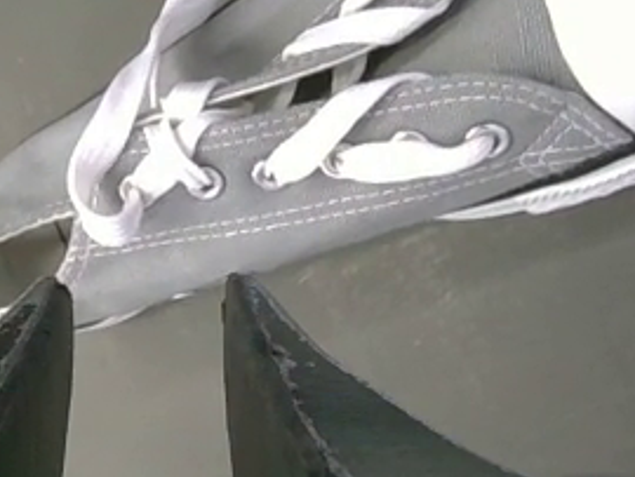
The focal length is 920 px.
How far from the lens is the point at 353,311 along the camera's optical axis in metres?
0.276

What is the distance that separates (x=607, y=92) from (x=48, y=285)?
0.400 feet

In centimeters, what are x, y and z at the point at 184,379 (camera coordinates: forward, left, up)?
(30.4, 4.4, -4.6)

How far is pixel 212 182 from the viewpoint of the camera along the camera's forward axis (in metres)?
0.217

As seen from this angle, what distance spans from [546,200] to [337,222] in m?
0.049

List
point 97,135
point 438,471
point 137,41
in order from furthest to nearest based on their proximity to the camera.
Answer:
point 137,41
point 97,135
point 438,471

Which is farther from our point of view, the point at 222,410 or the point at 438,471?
the point at 222,410

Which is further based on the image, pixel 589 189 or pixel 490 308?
pixel 490 308

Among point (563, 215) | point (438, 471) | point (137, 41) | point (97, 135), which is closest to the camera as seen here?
point (438, 471)

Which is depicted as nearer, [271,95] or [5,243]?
[271,95]

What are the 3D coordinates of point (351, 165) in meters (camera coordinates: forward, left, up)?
(0.212, -0.007, 0.017)

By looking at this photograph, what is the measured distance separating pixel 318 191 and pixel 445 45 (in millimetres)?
43

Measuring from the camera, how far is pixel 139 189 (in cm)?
21.6

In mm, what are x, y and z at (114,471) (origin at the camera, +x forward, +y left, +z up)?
(322, 71, -82)

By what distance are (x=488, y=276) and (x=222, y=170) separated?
0.083 m

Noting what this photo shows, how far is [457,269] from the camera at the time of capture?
26.1 cm

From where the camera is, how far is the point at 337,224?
22.3 cm

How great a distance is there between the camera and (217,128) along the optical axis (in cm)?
21.2

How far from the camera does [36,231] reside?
0.265m

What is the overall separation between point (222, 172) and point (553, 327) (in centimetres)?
9.8

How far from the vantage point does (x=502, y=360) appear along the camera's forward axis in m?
0.260

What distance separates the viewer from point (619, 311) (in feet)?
0.806

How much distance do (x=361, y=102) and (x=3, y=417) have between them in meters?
0.133
